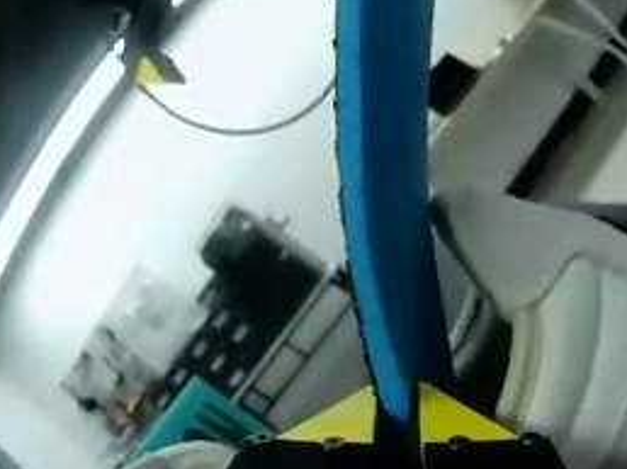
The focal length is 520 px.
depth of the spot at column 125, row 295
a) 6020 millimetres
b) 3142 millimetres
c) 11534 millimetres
b)
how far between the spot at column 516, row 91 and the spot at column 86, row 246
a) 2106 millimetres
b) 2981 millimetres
b)
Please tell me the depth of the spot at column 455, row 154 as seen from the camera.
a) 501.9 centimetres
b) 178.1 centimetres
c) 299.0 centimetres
c)
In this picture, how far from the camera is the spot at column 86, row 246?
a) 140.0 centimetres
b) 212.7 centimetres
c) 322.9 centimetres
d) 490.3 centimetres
c)
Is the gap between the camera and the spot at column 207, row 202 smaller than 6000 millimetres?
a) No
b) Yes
b)
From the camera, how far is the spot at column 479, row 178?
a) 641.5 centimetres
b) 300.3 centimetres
b)
